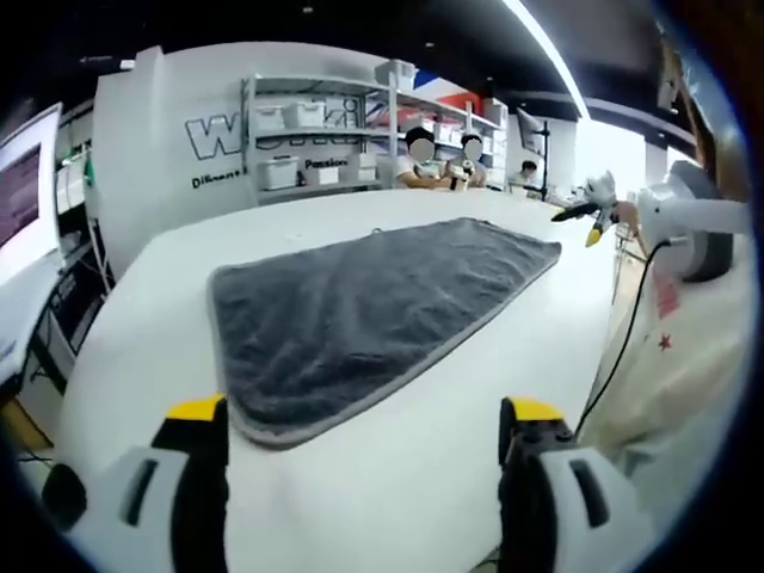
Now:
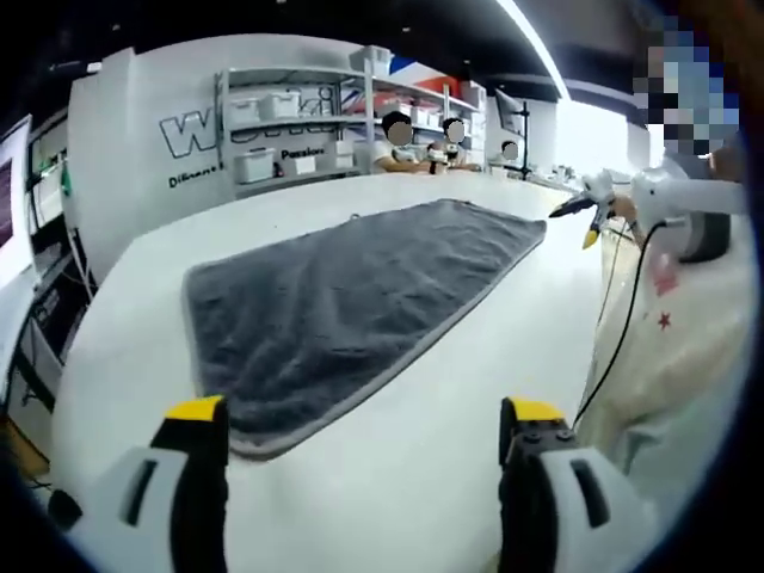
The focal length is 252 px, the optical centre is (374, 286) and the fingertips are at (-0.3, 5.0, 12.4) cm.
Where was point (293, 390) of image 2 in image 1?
[313, 388]
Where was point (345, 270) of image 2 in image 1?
[366, 281]
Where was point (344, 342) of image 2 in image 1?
[363, 347]
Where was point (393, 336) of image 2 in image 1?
[409, 345]
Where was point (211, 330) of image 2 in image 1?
[237, 328]
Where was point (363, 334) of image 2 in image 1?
[381, 342]
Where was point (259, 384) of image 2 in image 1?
[281, 381]
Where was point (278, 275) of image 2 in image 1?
[303, 281]
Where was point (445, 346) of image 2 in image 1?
[457, 358]
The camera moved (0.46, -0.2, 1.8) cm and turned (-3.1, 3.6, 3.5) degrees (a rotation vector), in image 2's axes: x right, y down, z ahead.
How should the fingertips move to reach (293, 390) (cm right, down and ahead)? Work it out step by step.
Same point in image 1: (313, 388)
Lens distortion: too large to triangulate
Depth ≈ 16.6 cm
Right of the camera ≈ -5.9 cm
Down from the camera ≈ 7.6 cm
From the fingertips = (right, down, depth) − fingertips = (-5.9, 7.6, 16.6) − (-0.3, 5.0, 12.4) = (-5.6, 2.6, 4.2) cm
Between the fingers? no
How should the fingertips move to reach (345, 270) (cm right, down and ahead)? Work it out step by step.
Same point in image 1: (366, 281)
Lens distortion: small
Without the rotation = (366, 281) rotated by (3.1, -3.6, -3.5) degrees = (349, 268)
Shift in x = 349 − 345 = 4 px, too small to triangulate
Depth ≈ 31.6 cm
Right of the camera = (x − centre x) × depth ÷ focal length = (345 − 374) × 31.6 ÷ 252 = -3.6 cm
Down from the camera = (y − centre y) × depth ÷ focal length = (270 − 286) × 31.6 ÷ 252 = -2.0 cm
From the fingertips = (right, down, depth) − fingertips = (-3.6, -2.0, 31.6) − (-0.3, 5.0, 12.4) = (-3.3, -7.0, 19.2) cm
Between the fingers? no
